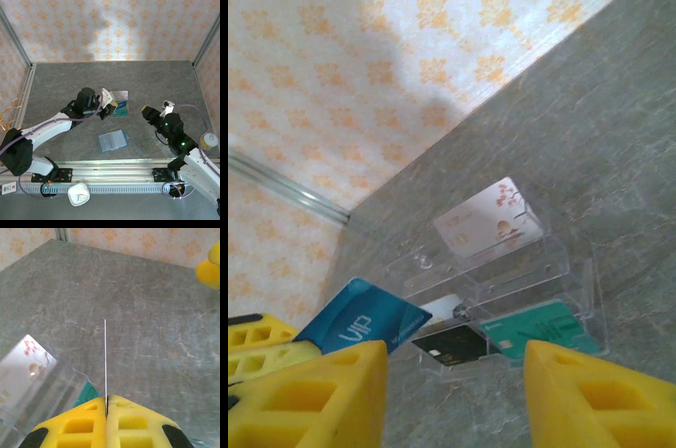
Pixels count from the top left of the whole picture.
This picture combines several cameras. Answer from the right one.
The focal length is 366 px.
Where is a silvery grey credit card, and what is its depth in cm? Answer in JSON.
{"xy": [490, 224], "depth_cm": 30.9}
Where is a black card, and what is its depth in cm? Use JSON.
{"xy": [452, 345], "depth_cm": 36.3}
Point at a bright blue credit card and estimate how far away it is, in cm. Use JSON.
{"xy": [363, 317], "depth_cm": 19.7}
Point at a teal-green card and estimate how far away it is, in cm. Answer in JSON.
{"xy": [540, 331], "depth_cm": 29.4}
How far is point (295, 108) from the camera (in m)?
0.712
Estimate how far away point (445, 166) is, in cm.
63.6
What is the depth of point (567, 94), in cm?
46.7
